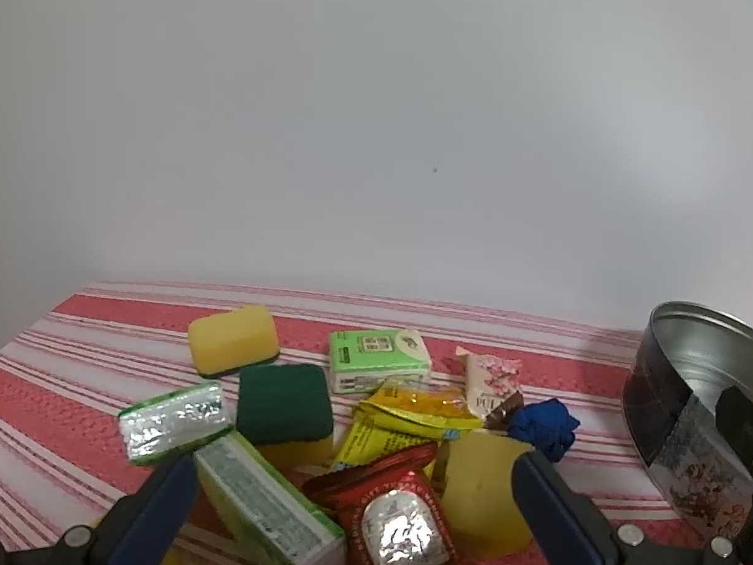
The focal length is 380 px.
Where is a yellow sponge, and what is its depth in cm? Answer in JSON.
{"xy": [232, 336], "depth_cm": 29.1}
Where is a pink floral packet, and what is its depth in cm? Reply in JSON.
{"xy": [491, 385], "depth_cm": 25.7}
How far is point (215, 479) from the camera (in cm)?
14.2
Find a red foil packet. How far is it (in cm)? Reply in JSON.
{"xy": [404, 536], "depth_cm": 13.8}
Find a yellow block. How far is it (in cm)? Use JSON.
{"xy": [481, 492], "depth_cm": 16.4}
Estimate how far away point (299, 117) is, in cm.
33.5
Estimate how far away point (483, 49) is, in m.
0.266
